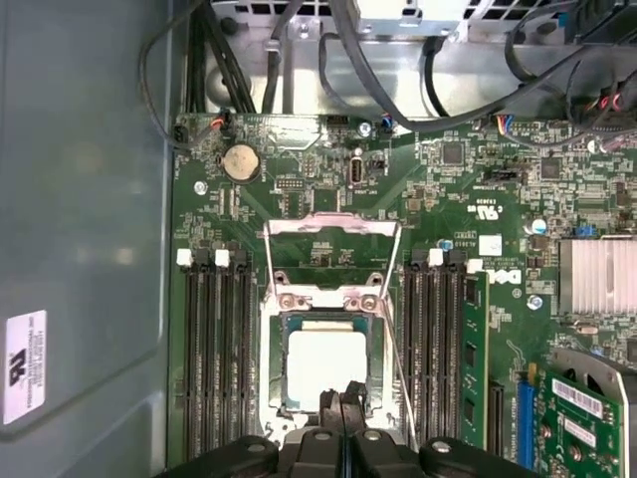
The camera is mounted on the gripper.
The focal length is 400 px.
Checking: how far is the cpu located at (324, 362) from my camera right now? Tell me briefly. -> Roughly 218 mm from the viewpoint.
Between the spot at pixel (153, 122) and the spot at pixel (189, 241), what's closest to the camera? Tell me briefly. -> The nearer one is the spot at pixel (153, 122).
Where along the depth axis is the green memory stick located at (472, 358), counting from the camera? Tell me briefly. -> 209 mm, roughly.
